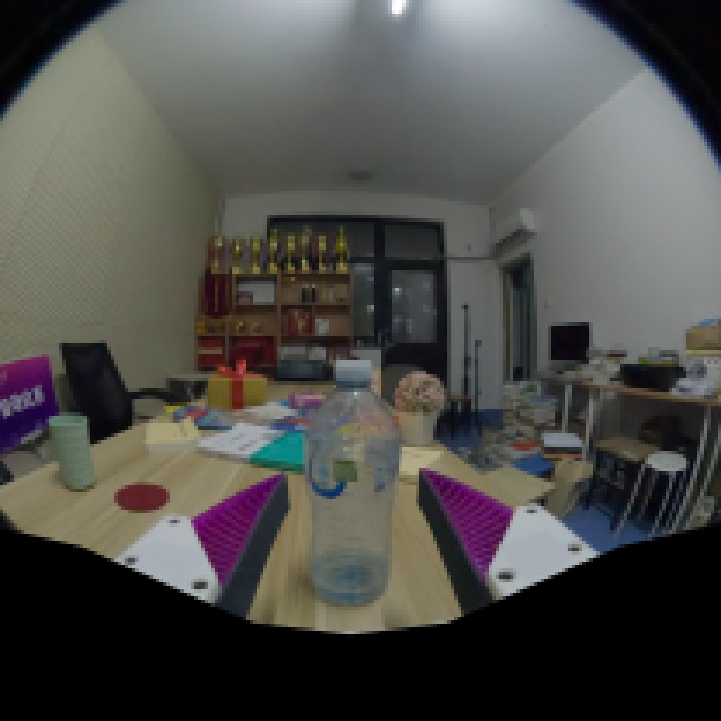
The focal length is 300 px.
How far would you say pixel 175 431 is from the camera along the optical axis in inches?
24.98

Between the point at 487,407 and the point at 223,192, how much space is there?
474.4cm

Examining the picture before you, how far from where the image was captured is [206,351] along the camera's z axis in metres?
3.332

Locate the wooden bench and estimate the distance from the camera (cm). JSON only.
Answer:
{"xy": [171, 500], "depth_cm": 34.7}

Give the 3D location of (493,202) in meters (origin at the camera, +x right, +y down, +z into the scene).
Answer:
(1.961, -2.287, 3.663)

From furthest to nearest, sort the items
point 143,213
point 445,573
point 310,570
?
point 143,213 > point 445,573 > point 310,570

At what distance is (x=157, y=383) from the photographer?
2.459 meters

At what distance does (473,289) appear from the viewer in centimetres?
395.4

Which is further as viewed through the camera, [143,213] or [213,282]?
[213,282]

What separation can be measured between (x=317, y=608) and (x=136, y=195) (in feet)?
9.190

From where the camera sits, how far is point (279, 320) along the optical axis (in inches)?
131.20

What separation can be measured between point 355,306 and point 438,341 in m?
1.200

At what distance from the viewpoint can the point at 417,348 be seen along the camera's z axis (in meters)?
3.950

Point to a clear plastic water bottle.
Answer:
[351, 500]

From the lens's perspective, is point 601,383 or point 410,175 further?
point 410,175

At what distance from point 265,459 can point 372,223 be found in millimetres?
3828

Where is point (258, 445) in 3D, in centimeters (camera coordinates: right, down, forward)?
(-21.9, 18.3, 60.8)

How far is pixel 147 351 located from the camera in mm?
2257

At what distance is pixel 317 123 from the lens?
2.141m
